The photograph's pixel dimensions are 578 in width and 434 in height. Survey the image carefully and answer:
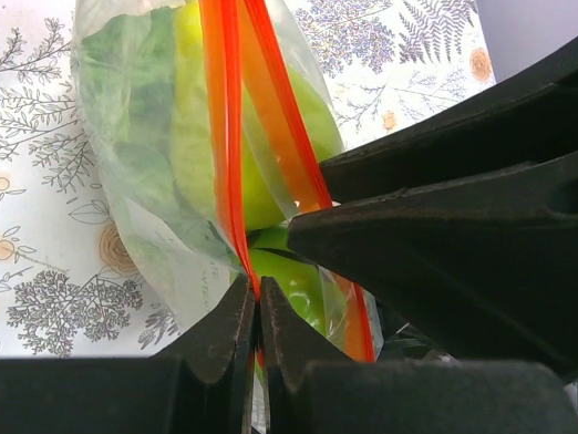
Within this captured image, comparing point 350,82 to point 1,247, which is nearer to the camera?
point 1,247

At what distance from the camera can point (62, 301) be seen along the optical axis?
28.0cm

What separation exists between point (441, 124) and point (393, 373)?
10.4cm

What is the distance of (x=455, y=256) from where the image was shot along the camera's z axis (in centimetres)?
10.5

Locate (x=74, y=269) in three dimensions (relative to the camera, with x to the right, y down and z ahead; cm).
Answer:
(-14.6, 3.6, 28.5)

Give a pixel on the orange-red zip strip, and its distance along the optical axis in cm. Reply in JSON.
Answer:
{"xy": [218, 107], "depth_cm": 11.7}

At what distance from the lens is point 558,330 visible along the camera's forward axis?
103mm

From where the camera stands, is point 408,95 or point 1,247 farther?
point 408,95

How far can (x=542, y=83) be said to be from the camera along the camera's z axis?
10.7cm

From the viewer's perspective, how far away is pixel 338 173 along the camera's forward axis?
0.145 m

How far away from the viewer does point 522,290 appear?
10.2 cm

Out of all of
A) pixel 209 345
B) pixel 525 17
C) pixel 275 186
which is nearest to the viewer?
pixel 209 345

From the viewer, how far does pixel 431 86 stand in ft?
1.605

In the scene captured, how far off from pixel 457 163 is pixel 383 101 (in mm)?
341

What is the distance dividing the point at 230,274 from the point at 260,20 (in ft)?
0.262

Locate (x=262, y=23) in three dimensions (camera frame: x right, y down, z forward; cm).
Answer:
(-0.7, -5.1, 11.6)

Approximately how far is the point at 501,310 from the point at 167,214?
0.114 metres

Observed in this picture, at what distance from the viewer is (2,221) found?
0.262 meters
